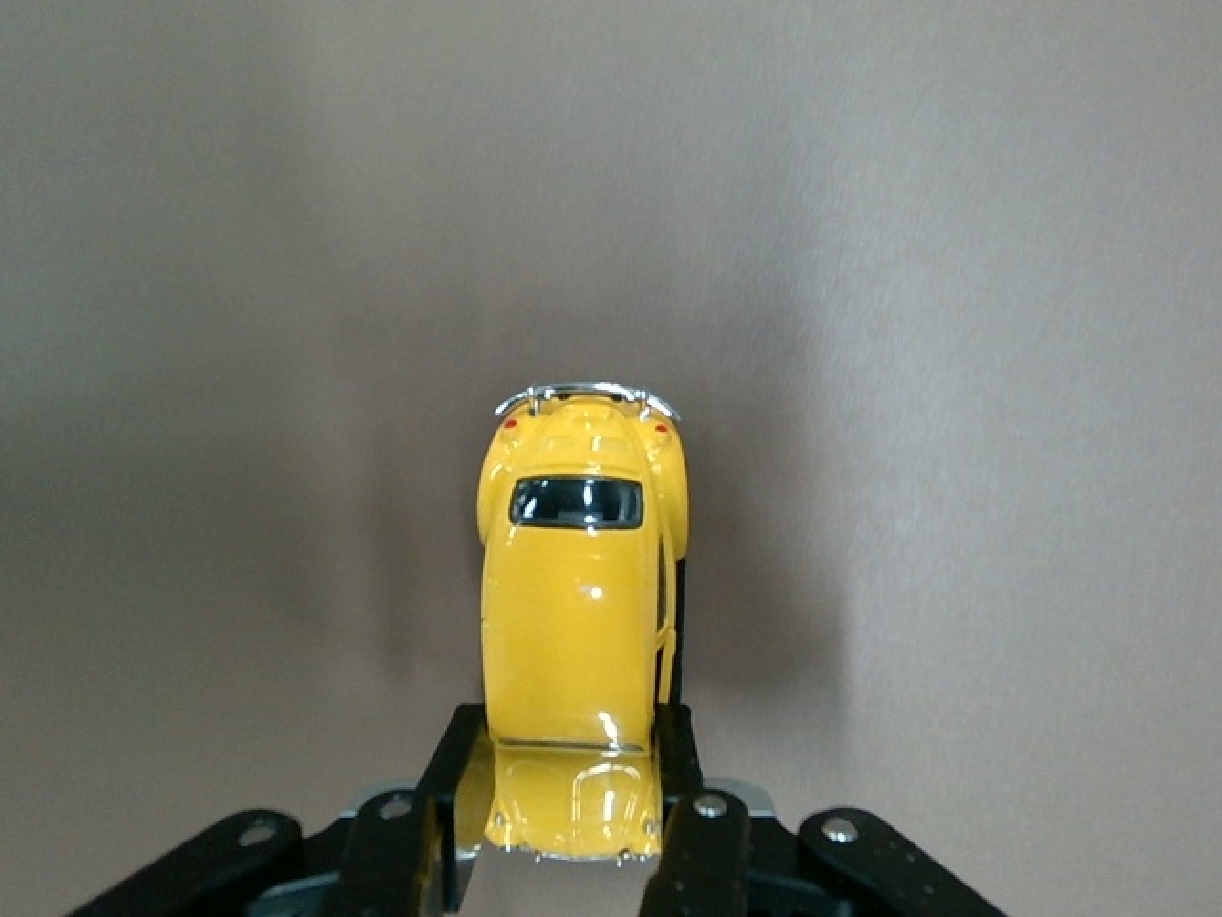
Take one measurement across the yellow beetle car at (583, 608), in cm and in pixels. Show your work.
Real size ≈ 4.1 cm
Opposite edges: (481, 612), (681, 605)
Size in the image = √((681 − 481)² + (612 − 605)²) = 200 px
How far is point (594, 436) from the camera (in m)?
0.14
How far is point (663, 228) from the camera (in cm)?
16.5
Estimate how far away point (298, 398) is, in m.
0.18
